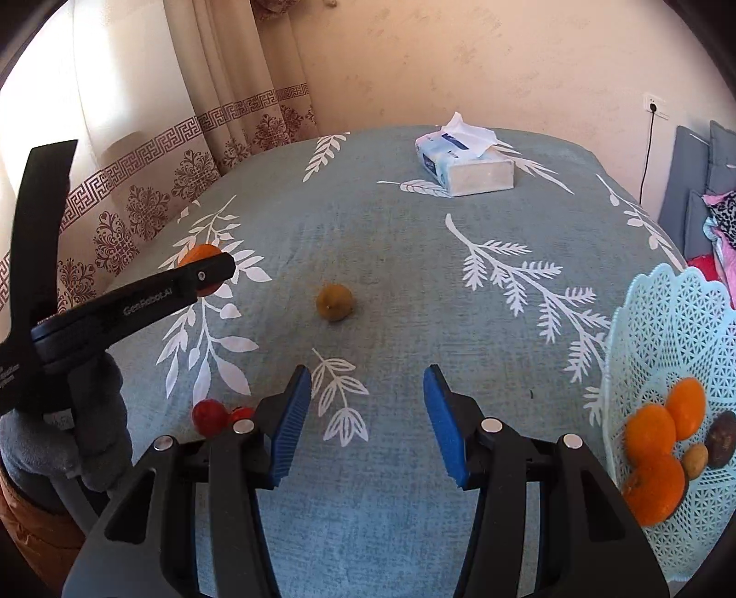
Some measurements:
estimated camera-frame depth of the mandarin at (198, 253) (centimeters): 17
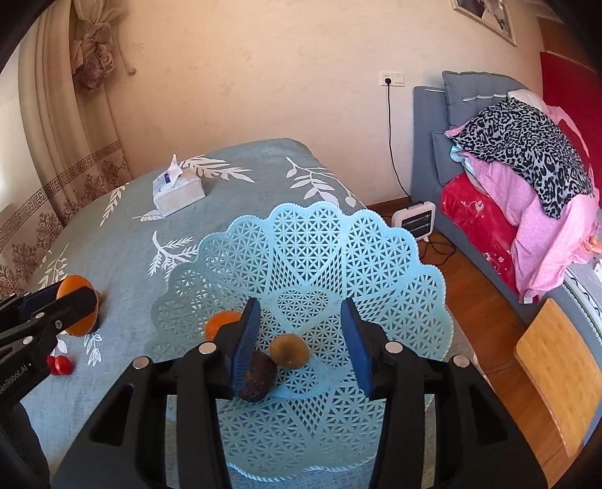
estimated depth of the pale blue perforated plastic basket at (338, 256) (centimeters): 21
